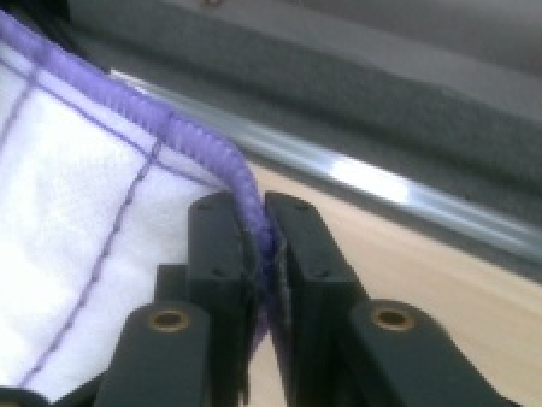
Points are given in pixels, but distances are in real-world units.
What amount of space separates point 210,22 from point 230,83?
0.277m

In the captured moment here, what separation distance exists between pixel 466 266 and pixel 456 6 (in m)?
1.583

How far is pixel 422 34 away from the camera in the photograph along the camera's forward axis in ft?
5.339

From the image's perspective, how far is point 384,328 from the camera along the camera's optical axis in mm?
67

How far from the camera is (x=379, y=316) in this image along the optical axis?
0.228 ft

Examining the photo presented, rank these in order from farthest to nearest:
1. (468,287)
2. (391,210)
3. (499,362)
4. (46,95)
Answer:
(391,210) → (468,287) → (499,362) → (46,95)

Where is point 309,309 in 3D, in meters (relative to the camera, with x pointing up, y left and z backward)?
(-0.015, -0.005, -0.075)

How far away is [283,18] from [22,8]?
2.498 ft

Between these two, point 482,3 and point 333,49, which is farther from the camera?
point 482,3

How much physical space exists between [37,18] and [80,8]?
33.2 cm

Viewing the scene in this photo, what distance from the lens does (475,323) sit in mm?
350

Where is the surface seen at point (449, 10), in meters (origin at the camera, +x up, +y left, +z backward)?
(0.603, -0.548, -1.718)

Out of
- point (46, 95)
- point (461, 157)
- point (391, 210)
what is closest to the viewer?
point (46, 95)

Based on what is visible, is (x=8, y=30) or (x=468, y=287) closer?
(x=8, y=30)

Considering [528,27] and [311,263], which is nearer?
[311,263]

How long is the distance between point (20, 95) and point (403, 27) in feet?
5.480

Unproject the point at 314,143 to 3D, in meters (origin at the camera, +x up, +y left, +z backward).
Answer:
(0.149, -0.102, -1.325)

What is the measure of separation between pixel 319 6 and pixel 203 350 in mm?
1746

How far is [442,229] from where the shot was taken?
1204mm

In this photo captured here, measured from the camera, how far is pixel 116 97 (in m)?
0.109

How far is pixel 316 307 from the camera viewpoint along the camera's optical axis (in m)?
0.075

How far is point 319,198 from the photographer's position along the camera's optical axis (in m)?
0.403

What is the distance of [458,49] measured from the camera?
159.9 cm
